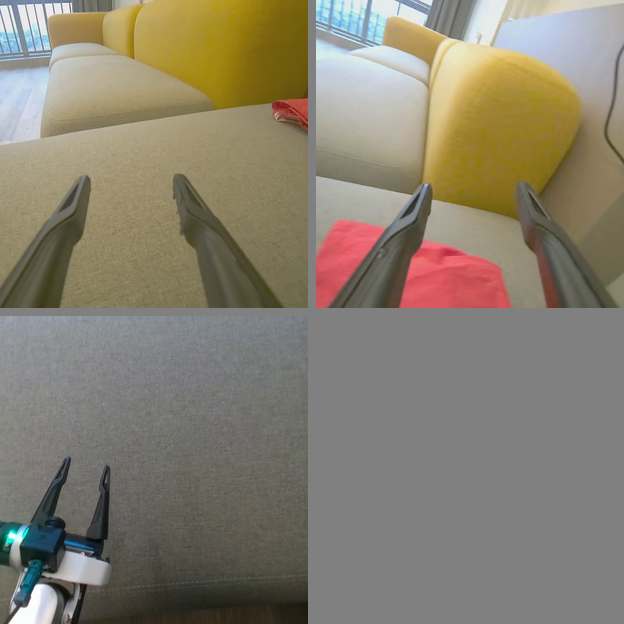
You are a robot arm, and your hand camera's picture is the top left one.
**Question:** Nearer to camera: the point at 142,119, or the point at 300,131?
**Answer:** point at 300,131

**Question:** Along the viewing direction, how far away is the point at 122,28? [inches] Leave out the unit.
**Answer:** 66.5

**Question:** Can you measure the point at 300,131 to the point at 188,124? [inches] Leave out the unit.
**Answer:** 7.6

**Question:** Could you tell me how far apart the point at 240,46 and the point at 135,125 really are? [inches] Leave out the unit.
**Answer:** 17.8

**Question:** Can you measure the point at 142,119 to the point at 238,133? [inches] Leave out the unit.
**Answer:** 12.4

